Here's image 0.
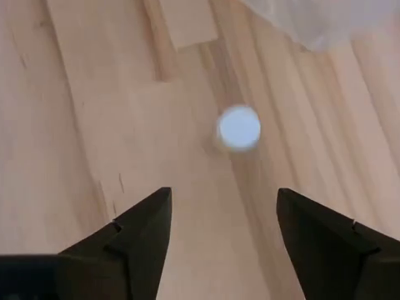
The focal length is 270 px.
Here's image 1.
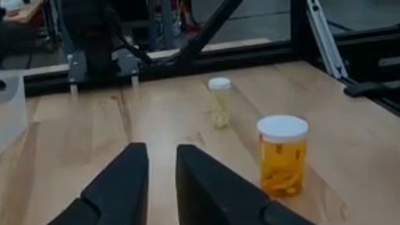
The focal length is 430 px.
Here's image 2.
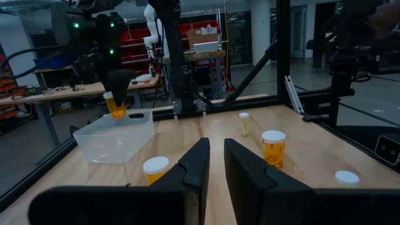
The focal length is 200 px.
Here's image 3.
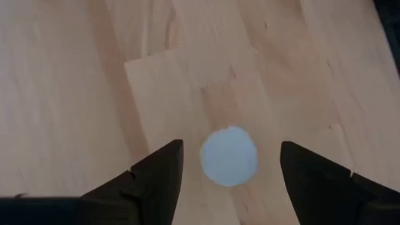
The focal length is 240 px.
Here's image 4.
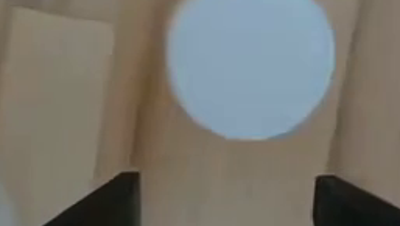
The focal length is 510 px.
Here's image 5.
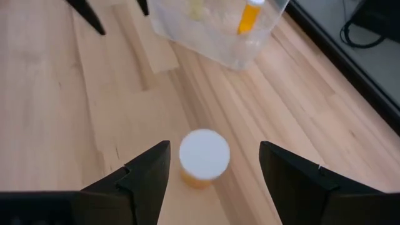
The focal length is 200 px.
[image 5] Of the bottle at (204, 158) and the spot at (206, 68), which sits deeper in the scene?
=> spot at (206, 68)
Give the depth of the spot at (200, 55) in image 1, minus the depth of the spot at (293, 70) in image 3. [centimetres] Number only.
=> 61.9
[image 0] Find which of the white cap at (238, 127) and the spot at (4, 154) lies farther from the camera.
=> spot at (4, 154)
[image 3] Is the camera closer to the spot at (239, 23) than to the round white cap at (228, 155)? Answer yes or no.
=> no
